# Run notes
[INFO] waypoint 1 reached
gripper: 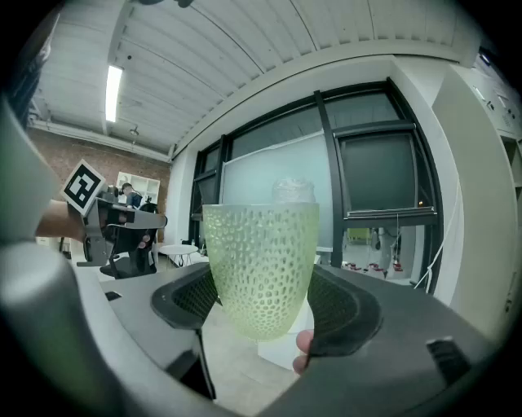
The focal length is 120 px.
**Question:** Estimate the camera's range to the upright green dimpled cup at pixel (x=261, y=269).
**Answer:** 0.06 m

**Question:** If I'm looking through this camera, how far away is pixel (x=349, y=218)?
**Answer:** 0.89 m

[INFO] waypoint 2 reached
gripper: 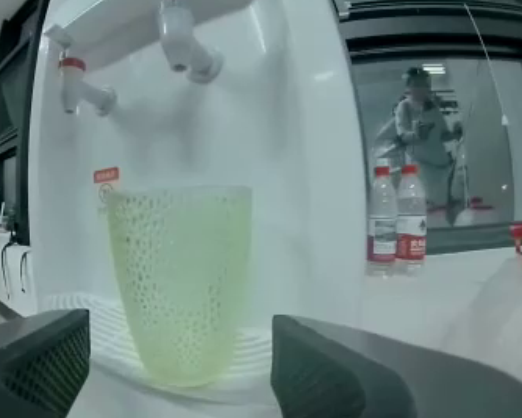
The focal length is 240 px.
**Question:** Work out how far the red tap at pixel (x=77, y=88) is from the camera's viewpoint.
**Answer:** 0.14 m

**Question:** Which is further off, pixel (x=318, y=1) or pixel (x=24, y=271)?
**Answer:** pixel (x=24, y=271)

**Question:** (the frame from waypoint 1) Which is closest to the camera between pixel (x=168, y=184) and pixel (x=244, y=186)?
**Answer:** pixel (x=244, y=186)

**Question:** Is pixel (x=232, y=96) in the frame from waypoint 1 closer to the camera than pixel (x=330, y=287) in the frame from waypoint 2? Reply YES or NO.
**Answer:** NO

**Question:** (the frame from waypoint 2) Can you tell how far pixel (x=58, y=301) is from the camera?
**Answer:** 0.17 m

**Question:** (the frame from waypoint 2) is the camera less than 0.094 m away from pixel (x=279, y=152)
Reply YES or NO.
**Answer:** NO

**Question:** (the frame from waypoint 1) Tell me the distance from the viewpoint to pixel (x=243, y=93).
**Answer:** 1.38 m

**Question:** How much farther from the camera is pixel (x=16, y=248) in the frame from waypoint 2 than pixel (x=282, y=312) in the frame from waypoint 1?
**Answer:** 0.55 m

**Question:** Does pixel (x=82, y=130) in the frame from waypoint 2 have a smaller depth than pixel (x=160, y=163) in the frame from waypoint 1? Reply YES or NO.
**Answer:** YES

